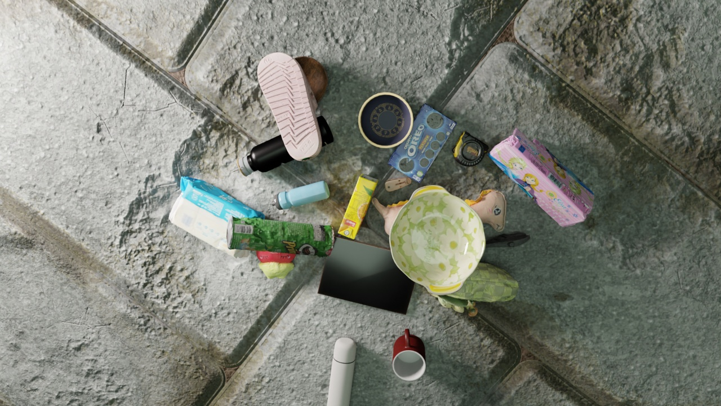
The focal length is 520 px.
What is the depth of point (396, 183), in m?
1.10
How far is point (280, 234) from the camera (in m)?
1.07
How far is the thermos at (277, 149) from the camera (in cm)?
111.8
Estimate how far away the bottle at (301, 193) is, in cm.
114.4
